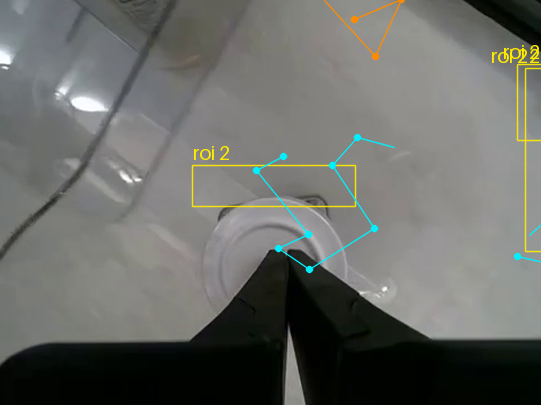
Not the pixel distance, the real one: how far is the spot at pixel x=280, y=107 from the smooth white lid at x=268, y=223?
Best guess: 114 mm.

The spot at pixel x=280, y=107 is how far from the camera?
Around 214 mm.

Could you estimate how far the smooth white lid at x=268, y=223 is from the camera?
Roughly 119 mm from the viewpoint.

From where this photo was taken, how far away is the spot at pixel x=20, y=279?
I'd say 231 mm.

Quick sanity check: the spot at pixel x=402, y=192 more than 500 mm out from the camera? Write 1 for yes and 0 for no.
0

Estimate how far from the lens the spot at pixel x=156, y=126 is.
I'd estimate 219 mm.

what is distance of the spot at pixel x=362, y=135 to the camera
212 mm, roughly.

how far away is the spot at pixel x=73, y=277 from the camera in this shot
228 mm, roughly.

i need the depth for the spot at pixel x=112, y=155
Depth: 222 mm.

